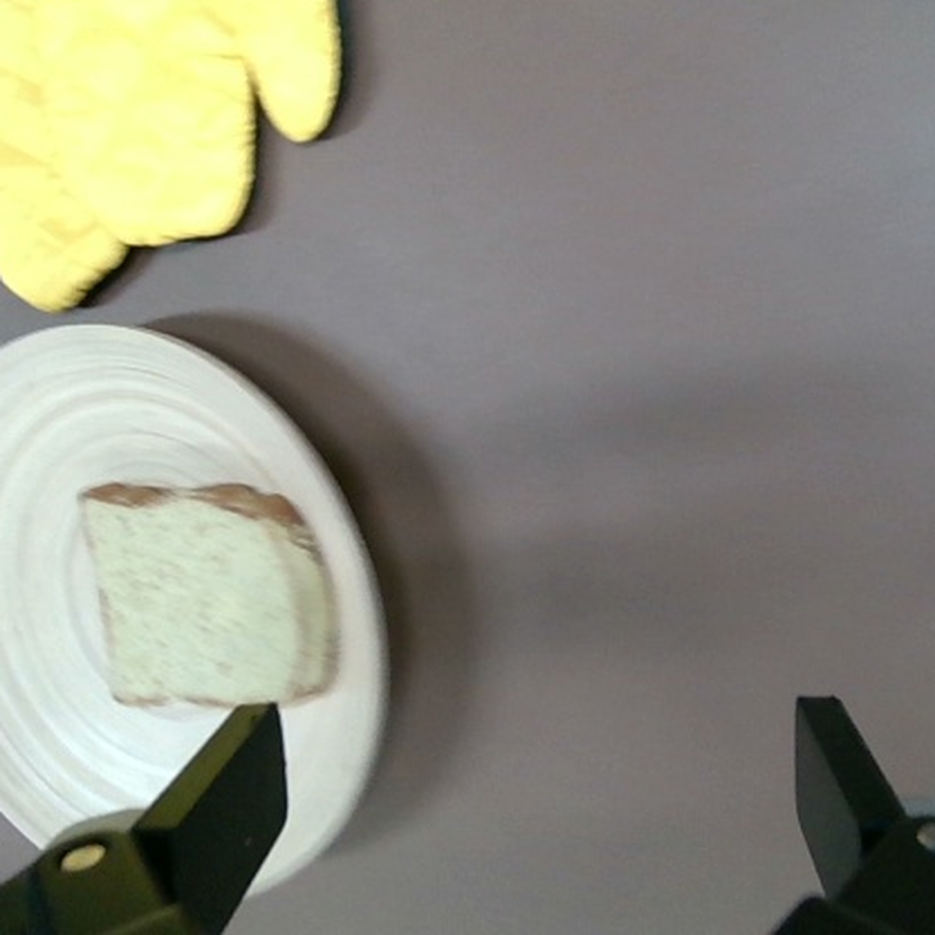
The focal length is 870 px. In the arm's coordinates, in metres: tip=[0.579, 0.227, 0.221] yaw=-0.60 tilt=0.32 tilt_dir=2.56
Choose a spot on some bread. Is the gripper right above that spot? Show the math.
Bread: pixel (216, 597)
Going straight down, the gripper lands at: (729, 477)
Error right in the image ≈ -0.241 m
Error up in the image ≈ -0.063 m
Image right, in the arm's axes = (cos(yaw), sin(yaw)) = (cos(-0.60), sin(-0.60)) = (0.825, -0.565)
Image up, in the arm's axes = (-sin(yaw), cos(yaw)) = (0.565, 0.825)
Move = error right × image right + error up × image up = -0.241 × (0.825, -0.565) + (-0.063) × (0.565, 0.825) = (-0.234, 0.084) m
Goal = tip + move = (0.579, 0.227) + (-0.234, 0.084) = (0.345, 0.311) m
Distance to move = √((-0.234)² + 0.084²) = 0.249 m
Lined up (within 0.02 m)? 0.249 ≥ 0.02, so no
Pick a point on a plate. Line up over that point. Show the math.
Plate: pixel (70, 409)
Going straight down, the gripper lands at: (729, 477)
Error right in the image ≈ -0.329 m
Error up in the image ≈ 0.026 m
Image right, in the arm's axes = (cos(yaw), sin(yaw)) = (cos(-0.60), sin(-0.60)) = (0.825, -0.565)
Image up, in the arm's axes = (-sin(yaw), cos(yaw)) = (0.565, 0.825)
Move = error right × image right + error up × image up = -0.329 × (0.825, -0.565) + 0.026 × (0.565, 0.825) = (-0.257, 0.207) m
Goal = tip + move = (0.579, 0.227) + (-0.257, 0.207) = (0.322, 0.434) m
Distance to move = √((-0.257)² + 0.207²) = 0.330 m
Already lined up (within 0.02 m)? 0.330 ≥ 0.02, so no
